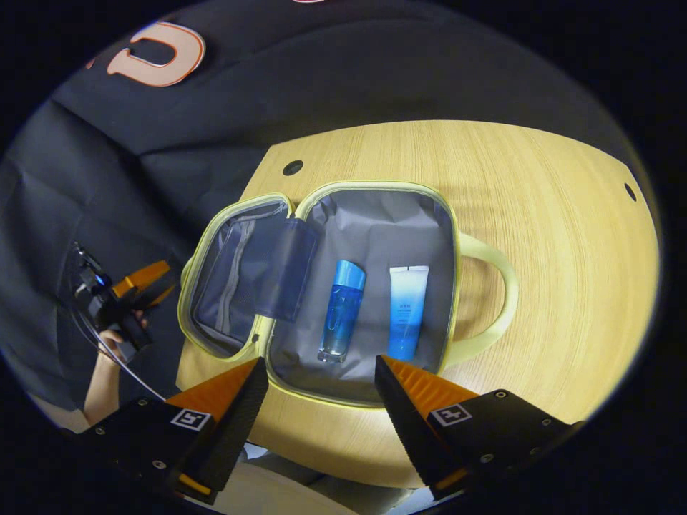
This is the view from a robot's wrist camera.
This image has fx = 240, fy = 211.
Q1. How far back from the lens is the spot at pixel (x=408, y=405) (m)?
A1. 0.082

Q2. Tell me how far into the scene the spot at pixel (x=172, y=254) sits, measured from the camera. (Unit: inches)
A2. 26.5

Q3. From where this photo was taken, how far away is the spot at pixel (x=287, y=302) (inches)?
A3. 11.4

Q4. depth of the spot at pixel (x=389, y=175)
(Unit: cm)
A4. 38.7

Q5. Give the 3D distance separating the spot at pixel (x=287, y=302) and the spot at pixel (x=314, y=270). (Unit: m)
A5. 0.073

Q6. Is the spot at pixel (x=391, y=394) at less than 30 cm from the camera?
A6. Yes.

